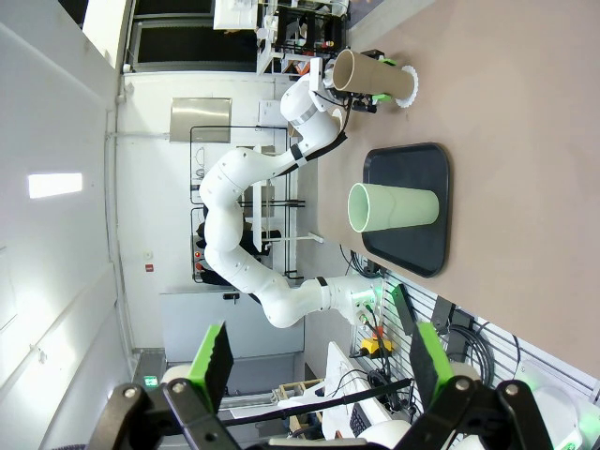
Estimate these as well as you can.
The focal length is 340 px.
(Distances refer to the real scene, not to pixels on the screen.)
How far would I have to move to get from the spot at pixel <135, 408> to the spot at pixel <196, 194> in a straight line?

Around 4.404 m

Can you tell me which is farther away, the spot at pixel <196, 194> or the spot at pixel <135, 408>?

The spot at pixel <196, 194>

Tell me: the spot at pixel <236, 60> or the spot at pixel <301, 66>, which is nearer the camera?

The spot at pixel <301, 66>

Estimate the distance between the camera and the spot at pixel <404, 289>.

Around 0.983 m

Distance from the spot at pixel <404, 289> to the spot at pixel <427, 97>?

Around 0.586 m

